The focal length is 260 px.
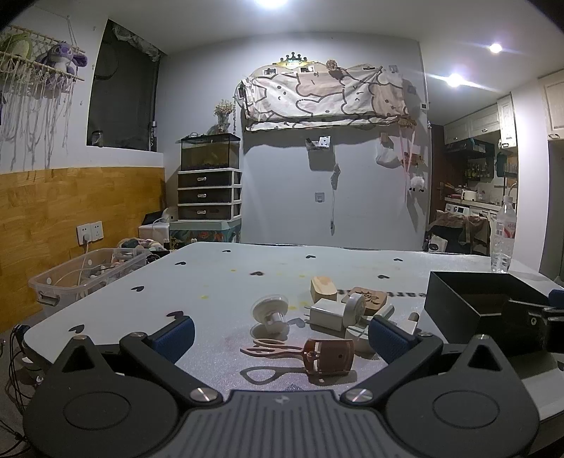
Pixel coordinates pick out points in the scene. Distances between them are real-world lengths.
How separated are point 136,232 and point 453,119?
3.501m

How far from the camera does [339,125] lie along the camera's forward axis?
1.287 m

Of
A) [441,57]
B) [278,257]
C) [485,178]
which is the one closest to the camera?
[278,257]

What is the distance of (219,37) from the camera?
121.5cm

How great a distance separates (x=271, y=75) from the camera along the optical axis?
4.211ft

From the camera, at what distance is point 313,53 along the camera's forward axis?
121.3cm

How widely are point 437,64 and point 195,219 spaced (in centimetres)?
203.0

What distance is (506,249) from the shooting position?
0.533 m

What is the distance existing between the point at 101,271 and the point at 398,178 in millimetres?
1495

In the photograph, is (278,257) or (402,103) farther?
(402,103)

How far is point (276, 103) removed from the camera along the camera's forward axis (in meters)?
1.310

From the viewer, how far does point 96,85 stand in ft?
2.866

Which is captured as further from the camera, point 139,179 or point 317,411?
point 139,179

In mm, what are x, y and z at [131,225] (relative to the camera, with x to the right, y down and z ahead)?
(-820, -173, 1277)

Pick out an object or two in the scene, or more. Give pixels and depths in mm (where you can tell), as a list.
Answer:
- white charger (326, 314): 352 mm
- pale bench (219, 282): 530 mm
- white spool (270, 310): 347 mm
- wooden block (323, 287): 445 mm
- carved wooden tile (370, 299)
- round tape roll (354, 307): 332 mm

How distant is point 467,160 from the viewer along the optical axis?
9.056 feet

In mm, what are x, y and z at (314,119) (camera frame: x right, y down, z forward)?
(182, -756, 1300)

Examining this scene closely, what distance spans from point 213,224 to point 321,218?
1.970 feet
